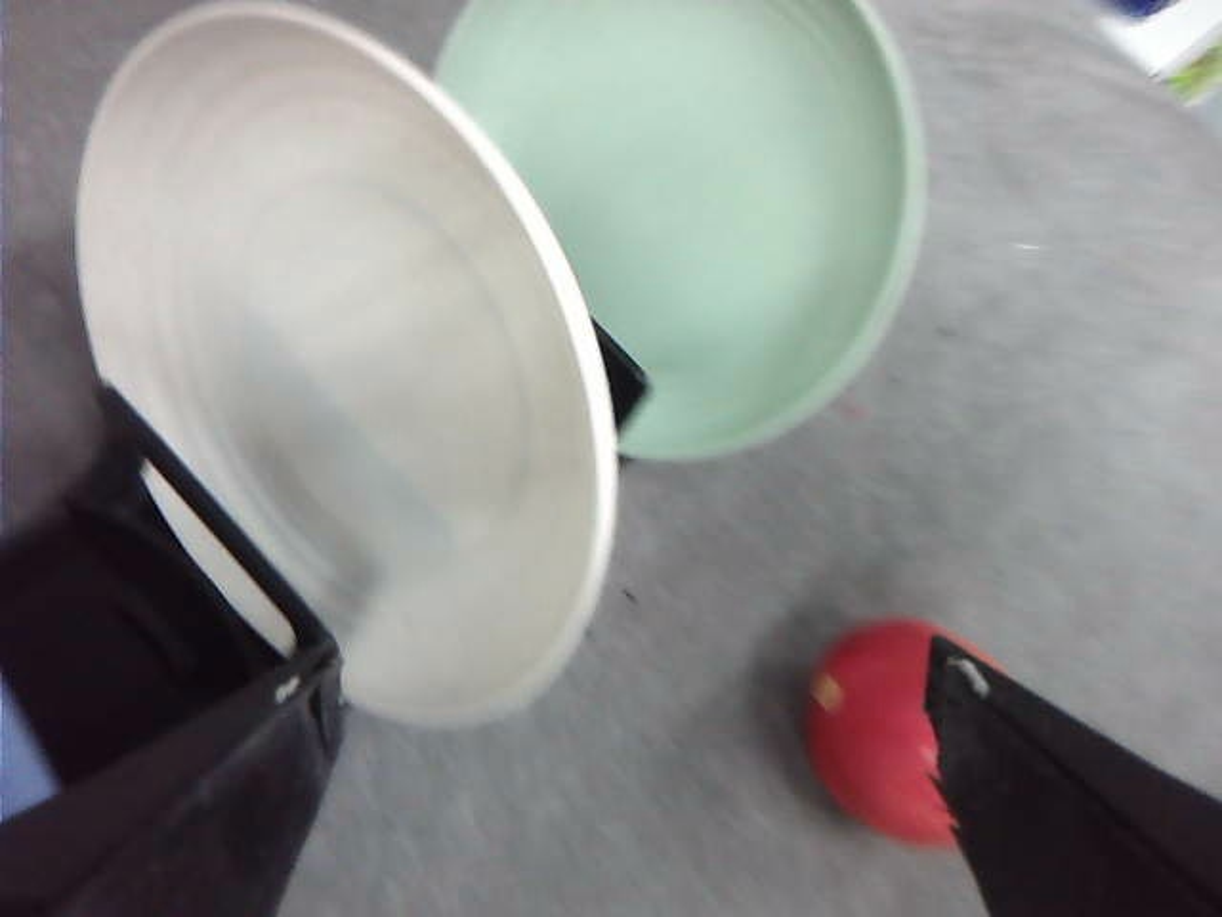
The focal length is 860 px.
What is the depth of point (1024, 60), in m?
0.636
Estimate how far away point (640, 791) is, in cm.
33.3
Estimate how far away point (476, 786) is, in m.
0.316
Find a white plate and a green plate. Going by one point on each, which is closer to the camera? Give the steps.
White plate: pixel (333, 297), depth ≈ 27.4 cm
Green plate: pixel (718, 157), depth ≈ 34.6 cm
Compare the depths: 27.4 < 34.6
Answer: white plate
